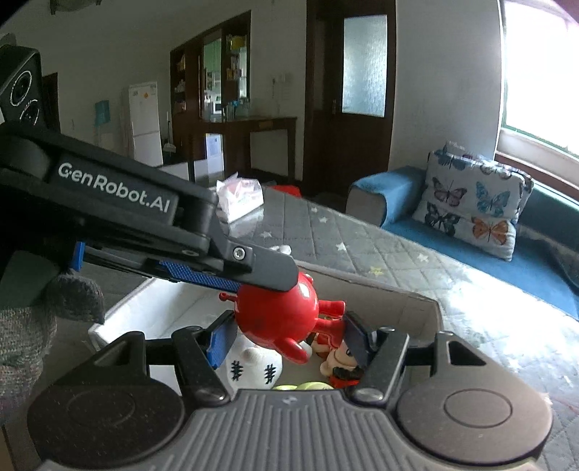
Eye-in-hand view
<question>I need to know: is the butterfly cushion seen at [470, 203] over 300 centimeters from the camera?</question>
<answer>Nope</answer>
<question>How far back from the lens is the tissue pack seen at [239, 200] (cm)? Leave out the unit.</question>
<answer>55.4</answer>
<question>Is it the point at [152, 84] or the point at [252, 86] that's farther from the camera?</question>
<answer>point at [152, 84]</answer>
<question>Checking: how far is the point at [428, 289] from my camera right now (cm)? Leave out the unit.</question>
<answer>35.5</answer>
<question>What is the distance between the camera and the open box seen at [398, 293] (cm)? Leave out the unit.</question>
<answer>25.3</answer>
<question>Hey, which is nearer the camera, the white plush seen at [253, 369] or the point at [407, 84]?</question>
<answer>white plush seen at [253, 369]</answer>
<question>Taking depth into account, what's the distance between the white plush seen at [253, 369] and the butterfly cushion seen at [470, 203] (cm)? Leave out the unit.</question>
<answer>142.9</answer>
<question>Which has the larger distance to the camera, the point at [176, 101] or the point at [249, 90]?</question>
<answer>point at [176, 101]</answer>
